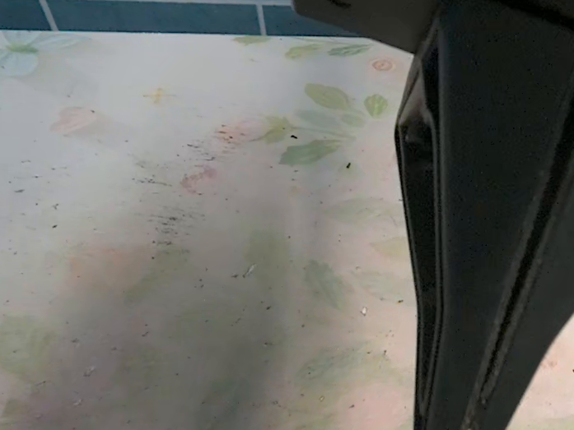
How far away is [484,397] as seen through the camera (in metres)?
0.098

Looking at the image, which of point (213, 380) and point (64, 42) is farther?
point (64, 42)

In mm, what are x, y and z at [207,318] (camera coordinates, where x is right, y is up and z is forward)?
(-41, -58, 345)

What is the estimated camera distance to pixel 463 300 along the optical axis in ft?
0.302

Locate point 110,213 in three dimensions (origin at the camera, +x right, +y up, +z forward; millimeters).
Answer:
(-109, -2, 427)

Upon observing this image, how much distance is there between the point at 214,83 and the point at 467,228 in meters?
0.484

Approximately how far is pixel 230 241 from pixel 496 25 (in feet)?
1.085

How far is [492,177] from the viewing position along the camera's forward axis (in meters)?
0.080

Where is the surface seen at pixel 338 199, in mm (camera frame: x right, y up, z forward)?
(40, 9, 414)

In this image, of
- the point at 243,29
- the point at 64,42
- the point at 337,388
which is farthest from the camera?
the point at 243,29

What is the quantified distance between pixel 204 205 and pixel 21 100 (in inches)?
8.24

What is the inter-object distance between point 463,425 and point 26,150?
450 millimetres

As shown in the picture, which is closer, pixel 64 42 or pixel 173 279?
pixel 173 279

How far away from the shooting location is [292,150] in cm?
46.3

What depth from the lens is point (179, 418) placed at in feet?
0.981

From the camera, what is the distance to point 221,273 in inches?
14.63

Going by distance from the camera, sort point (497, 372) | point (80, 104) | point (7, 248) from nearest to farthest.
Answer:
point (497, 372)
point (7, 248)
point (80, 104)

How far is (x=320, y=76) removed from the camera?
55.1 centimetres

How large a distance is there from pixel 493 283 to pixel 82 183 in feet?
1.326

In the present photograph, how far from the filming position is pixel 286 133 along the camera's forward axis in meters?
0.482

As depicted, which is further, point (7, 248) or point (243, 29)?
point (243, 29)

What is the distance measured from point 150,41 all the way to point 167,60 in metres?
0.044

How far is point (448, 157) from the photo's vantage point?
0.272ft
